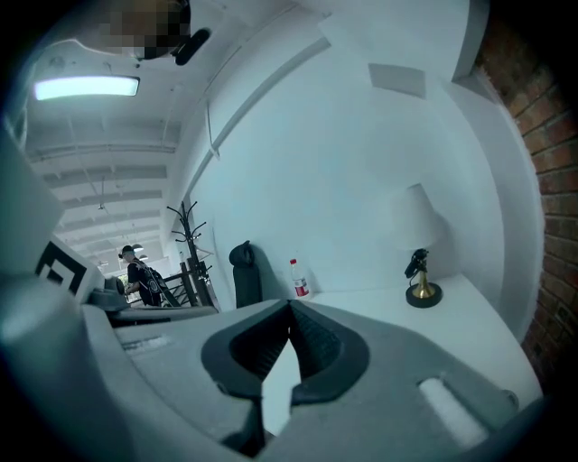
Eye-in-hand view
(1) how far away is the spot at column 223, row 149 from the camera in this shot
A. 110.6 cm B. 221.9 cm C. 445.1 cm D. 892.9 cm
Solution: A
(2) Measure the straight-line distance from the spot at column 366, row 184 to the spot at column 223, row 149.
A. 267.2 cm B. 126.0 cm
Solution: B
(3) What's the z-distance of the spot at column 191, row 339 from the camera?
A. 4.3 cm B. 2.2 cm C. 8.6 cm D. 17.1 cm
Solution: A
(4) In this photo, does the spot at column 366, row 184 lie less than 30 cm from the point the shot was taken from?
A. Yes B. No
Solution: B
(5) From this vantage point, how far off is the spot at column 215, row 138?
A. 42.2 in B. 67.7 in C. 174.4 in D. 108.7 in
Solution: A
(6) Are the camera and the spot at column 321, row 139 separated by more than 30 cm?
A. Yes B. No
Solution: A
